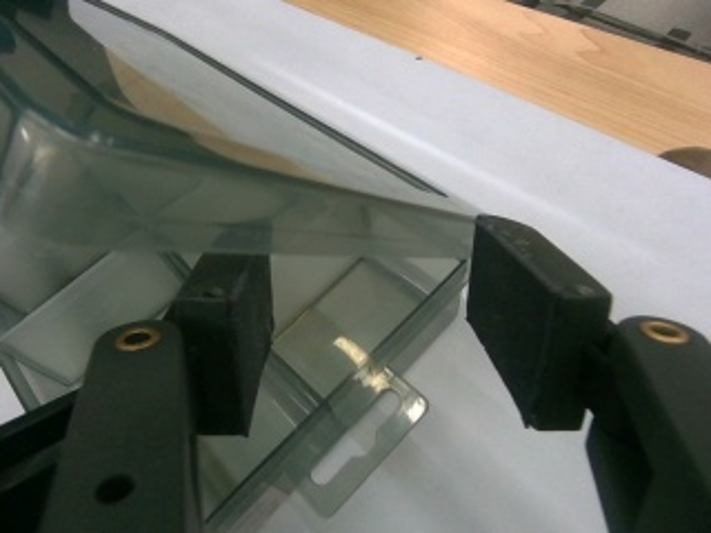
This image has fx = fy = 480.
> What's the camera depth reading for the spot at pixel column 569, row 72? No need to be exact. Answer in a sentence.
The distance from the camera to the spot at pixel column 569, row 72 is 283 mm.
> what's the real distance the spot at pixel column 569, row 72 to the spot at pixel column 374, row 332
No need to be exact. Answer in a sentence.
The spot at pixel column 374, row 332 lies at a distance from the spot at pixel column 569, row 72 of about 205 mm.
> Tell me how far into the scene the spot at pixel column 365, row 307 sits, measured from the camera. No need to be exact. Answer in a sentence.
From where the picture was taken, the spot at pixel column 365, row 307 is about 193 mm away.
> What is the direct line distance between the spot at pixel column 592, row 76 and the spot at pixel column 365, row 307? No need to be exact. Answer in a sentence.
Measured point to point, the spot at pixel column 592, row 76 and the spot at pixel column 365, row 307 are 199 mm apart.
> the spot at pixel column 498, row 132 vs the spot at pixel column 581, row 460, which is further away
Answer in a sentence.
Of the spot at pixel column 498, row 132 and the spot at pixel column 581, row 460, the camera is farther from the spot at pixel column 498, row 132.
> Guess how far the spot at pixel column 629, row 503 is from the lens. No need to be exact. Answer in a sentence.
The camera sees the spot at pixel column 629, row 503 at a depth of 65 mm.
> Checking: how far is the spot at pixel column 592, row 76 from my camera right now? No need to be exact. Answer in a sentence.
The camera is separated from the spot at pixel column 592, row 76 by 278 mm.
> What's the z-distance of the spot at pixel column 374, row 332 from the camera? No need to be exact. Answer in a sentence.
The spot at pixel column 374, row 332 lies at roughly 187 mm from the camera.
